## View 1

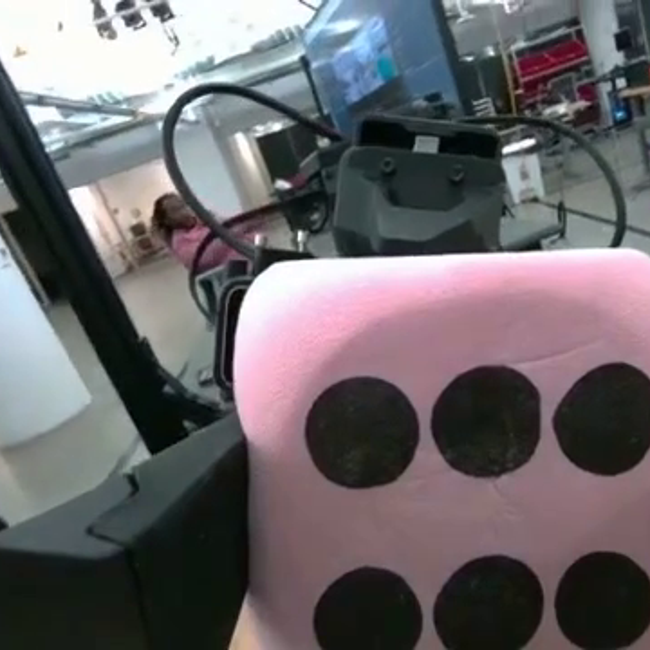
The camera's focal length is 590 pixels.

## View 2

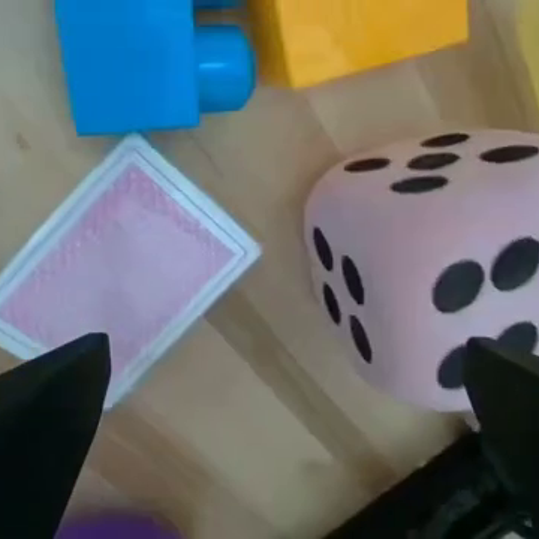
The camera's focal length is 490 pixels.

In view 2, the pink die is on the right.
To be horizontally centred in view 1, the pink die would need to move left.
